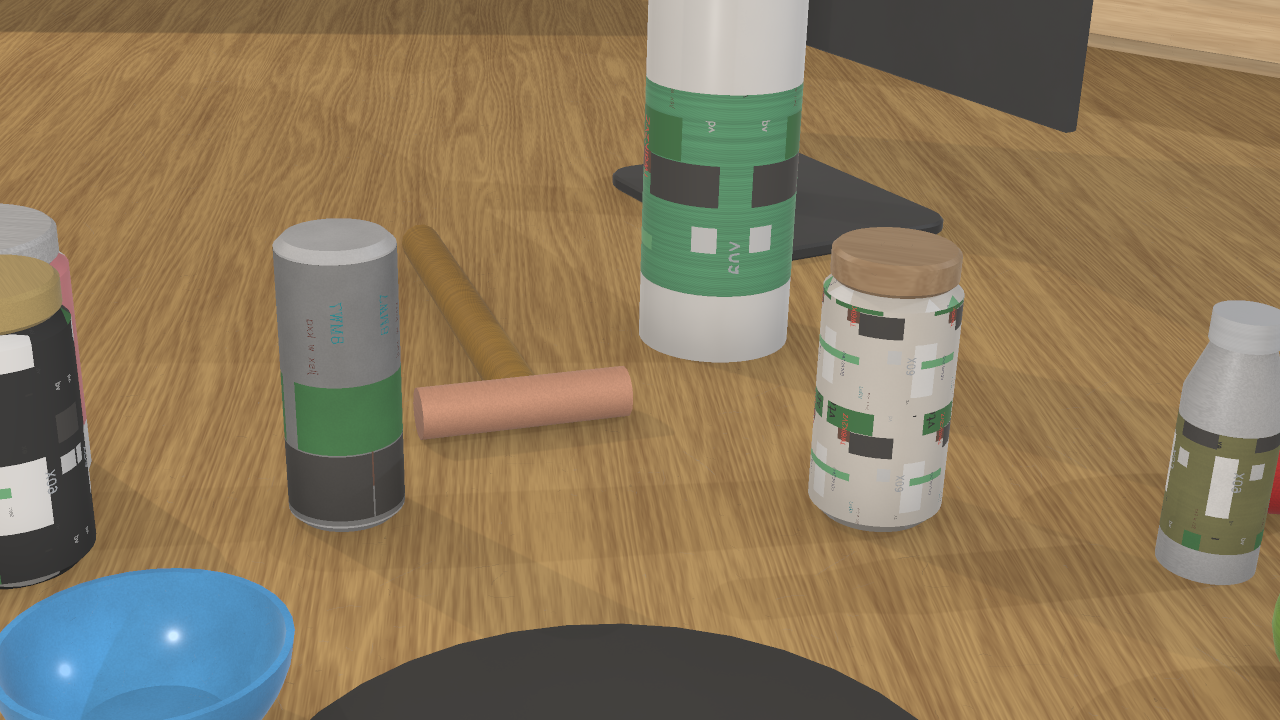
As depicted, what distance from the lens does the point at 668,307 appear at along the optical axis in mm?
931

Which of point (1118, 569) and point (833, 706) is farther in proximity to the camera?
point (1118, 569)

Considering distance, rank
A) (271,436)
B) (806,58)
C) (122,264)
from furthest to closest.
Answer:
(806,58), (122,264), (271,436)

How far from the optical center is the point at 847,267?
28.03 inches

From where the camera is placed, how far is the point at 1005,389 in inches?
35.77

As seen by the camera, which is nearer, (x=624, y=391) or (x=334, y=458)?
(x=334, y=458)

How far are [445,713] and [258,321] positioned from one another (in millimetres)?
436

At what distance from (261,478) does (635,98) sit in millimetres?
804

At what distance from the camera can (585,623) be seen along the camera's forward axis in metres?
0.673

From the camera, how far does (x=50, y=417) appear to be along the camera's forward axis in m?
0.665

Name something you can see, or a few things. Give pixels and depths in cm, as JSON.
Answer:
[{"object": "bottle", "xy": [1224, 449], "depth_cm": 69.2}, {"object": "hammer", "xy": [498, 364], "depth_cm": 86.1}]

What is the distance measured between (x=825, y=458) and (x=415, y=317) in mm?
332

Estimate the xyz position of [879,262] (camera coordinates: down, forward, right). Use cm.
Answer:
(-4.2, 70.4, 10.3)

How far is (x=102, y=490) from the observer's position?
0.769 m

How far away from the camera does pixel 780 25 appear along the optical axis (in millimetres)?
868

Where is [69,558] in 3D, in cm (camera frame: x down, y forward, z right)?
(8.4, 69.2, -24.1)

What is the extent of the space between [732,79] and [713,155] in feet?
0.141

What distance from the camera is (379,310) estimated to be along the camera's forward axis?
70.4 cm
